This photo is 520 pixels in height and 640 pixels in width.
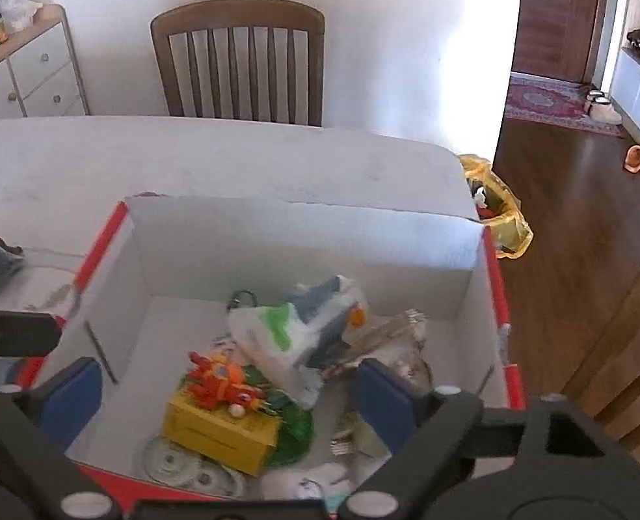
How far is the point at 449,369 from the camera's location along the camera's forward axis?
35.5 centimetres

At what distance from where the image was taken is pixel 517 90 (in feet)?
7.70

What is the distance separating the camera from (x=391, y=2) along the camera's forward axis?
3.448 feet

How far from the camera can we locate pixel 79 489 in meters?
0.05

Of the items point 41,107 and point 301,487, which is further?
point 41,107

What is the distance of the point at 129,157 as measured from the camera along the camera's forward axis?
1.832 ft

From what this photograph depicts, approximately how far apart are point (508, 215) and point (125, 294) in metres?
1.03

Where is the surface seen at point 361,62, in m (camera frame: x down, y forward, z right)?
(-0.499, 1.169, 0.120)

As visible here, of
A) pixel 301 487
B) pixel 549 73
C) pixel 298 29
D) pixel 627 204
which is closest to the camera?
pixel 301 487

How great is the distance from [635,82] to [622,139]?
0.32 m

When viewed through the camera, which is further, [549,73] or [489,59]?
[549,73]

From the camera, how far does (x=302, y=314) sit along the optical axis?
299 millimetres

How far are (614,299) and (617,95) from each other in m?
1.54

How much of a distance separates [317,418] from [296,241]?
0.12 meters

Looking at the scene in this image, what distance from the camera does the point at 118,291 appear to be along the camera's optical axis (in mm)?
324

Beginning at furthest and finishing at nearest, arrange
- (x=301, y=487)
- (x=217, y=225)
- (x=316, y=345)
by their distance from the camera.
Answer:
(x=217, y=225)
(x=316, y=345)
(x=301, y=487)

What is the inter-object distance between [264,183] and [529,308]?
1111 mm

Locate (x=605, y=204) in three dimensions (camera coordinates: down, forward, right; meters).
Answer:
(-0.218, 1.732, 1.182)

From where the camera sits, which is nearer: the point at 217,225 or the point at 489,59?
the point at 217,225

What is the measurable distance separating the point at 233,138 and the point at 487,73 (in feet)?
2.83

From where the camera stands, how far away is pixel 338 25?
1105mm

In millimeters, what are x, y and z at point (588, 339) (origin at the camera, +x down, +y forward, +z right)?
(230, 1269, 808)

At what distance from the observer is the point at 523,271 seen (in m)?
1.47
